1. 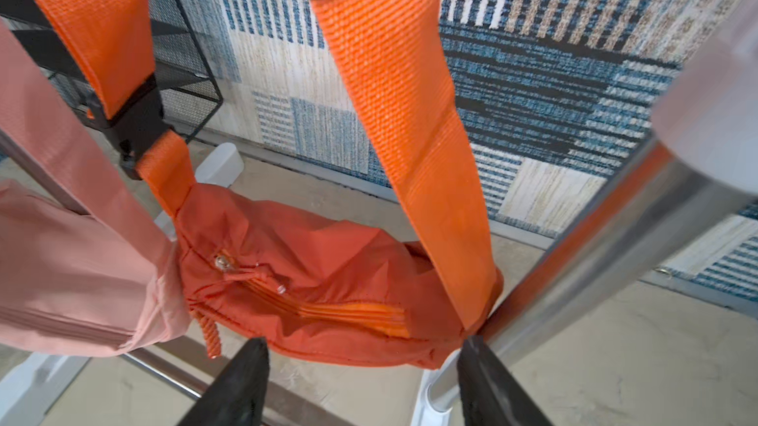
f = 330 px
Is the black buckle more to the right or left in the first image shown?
left
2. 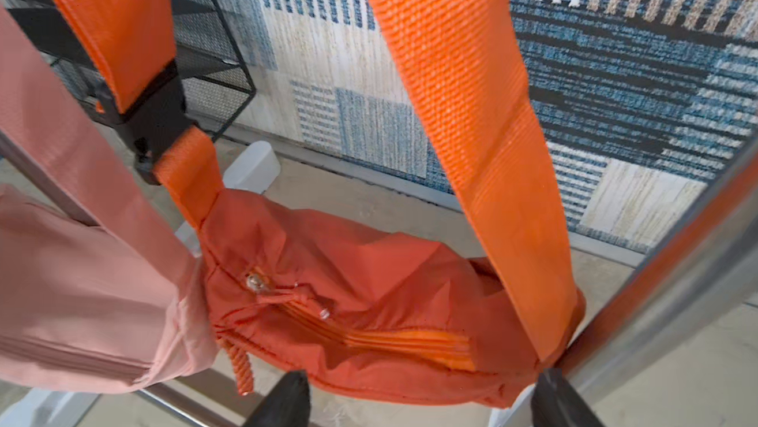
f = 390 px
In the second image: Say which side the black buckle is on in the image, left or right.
left
